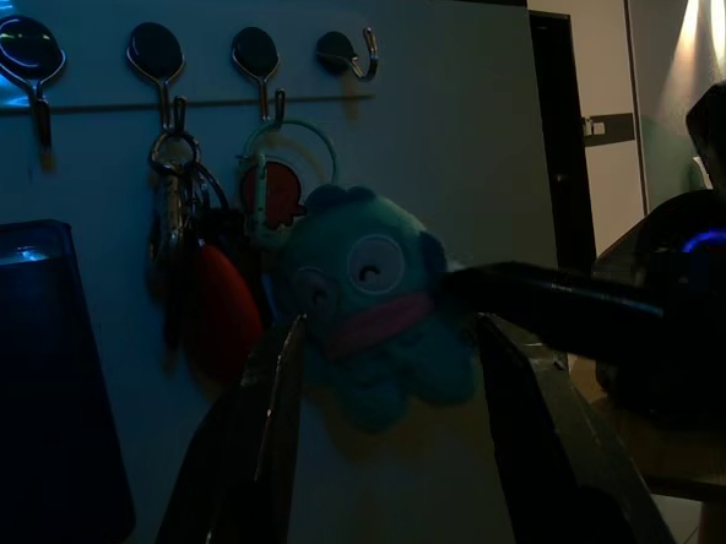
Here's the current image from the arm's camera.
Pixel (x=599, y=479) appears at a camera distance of 6.6 cm.
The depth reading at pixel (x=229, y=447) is 7.3 cm.
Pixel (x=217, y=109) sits 18.8 cm from the camera.
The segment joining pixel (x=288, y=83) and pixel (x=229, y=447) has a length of 17.3 cm.
